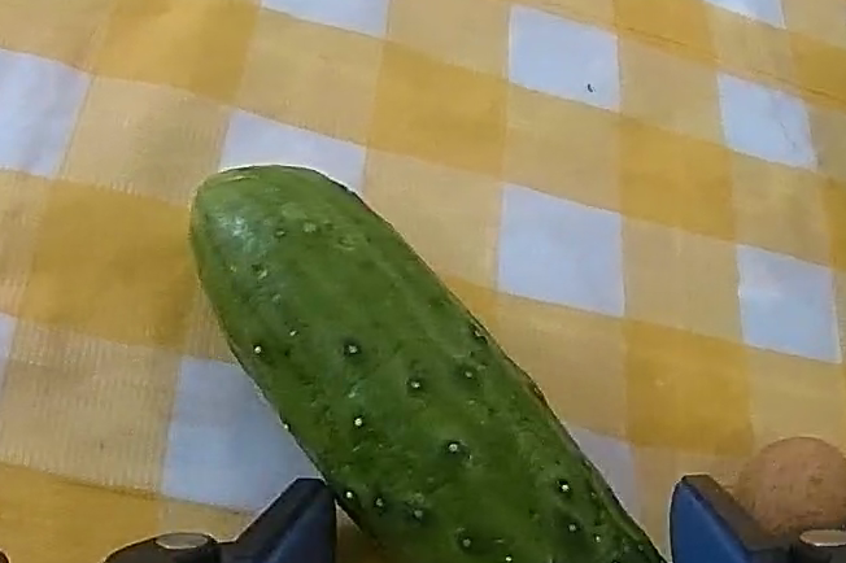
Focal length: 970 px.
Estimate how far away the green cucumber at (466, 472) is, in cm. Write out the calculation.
Actual size: about 3.4 cm
Opposite edges: (374, 541), (550, 411)
Size in the image = sqrt((550 - 374)^2 + (541 - 411)^2) = 219 px
Depth = focal length * actual size / size in the image = 970 * 3.4 / 219 = 15.1 cm
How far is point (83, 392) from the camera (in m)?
0.16
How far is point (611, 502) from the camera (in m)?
0.15
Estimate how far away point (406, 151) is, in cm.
20.9
